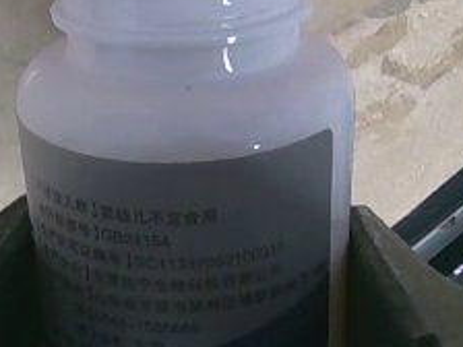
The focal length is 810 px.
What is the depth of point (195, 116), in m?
0.10
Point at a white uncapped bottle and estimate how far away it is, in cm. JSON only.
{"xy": [182, 253], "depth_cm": 10.5}
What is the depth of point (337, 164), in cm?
11.4
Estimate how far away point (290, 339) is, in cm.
11.5
